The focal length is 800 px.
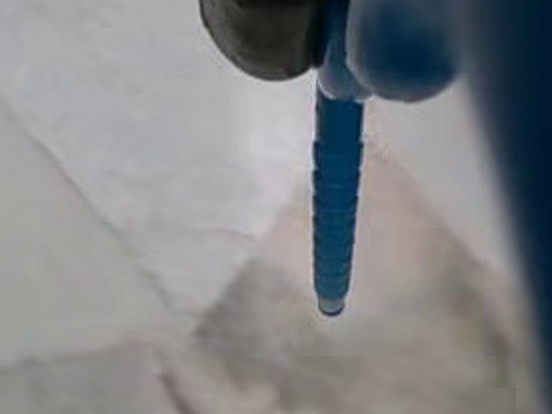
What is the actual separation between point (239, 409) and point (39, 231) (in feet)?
0.80

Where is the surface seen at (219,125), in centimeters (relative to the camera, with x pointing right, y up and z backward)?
(-4.8, 7.1, -67.5)

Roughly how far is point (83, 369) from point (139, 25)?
321 mm

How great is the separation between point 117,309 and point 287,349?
157mm

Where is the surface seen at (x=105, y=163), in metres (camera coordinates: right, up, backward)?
(-0.148, 0.039, -0.692)

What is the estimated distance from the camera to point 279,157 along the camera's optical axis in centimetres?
67.8

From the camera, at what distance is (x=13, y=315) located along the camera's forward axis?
0.74m

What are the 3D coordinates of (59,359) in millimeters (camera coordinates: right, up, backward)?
(-200, -139, -750)

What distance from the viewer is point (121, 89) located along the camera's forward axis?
26.49 inches

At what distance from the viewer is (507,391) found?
727 mm

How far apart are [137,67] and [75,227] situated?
15.5 cm

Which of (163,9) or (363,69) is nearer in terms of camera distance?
(363,69)

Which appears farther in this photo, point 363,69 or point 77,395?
point 77,395

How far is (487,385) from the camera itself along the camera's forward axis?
2.382ft

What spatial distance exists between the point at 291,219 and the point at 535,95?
0.62m

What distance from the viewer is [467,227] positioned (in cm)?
68.4

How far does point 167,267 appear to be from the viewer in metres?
0.71

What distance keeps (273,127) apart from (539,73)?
602mm

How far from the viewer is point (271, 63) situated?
0.10 meters

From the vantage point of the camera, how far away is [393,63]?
0.273 feet
